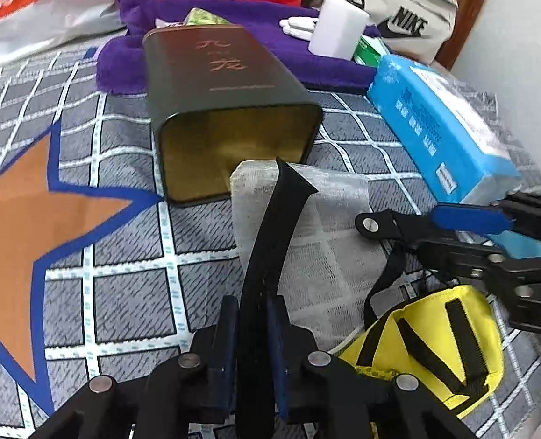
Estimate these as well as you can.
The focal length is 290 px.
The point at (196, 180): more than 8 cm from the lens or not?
Yes

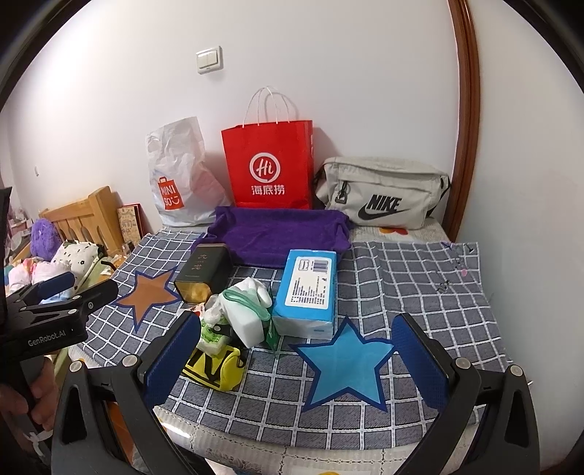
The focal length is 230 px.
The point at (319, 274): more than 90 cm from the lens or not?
No

